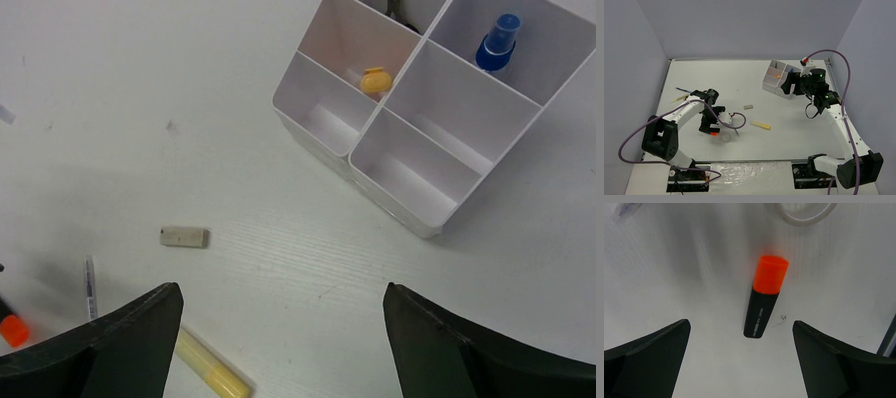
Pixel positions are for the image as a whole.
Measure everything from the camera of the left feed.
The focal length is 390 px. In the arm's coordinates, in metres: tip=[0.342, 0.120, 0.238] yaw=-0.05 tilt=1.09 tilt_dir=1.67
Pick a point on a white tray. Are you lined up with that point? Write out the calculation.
White tray: pixel (392, 203)
Going straight down, the gripper lands at: (350, 309)
Error right in the image ≈ 0.045 m
Error up in the image ≈ 0.084 m
Image right, in the arm's axes = (cos(yaw), sin(yaw)) = (cos(-0.05), sin(-0.05)) = (0.999, -0.050)
Image up, in the arm's axes = (-sin(yaw), cos(yaw)) = (0.050, 0.999)
Move = error right × image right + error up × image up = 0.045 × (0.999, -0.050) + 0.084 × (0.050, 0.999) = (0.049, 0.082) m
Target = tip + move = (0.342, 0.120) + (0.049, 0.082) = (0.391, 0.202) m
Length of the move = √(0.049² + 0.082²) = 0.096 m
Lined up (within 0.02 m)? 0.096 ≥ 0.02, so no
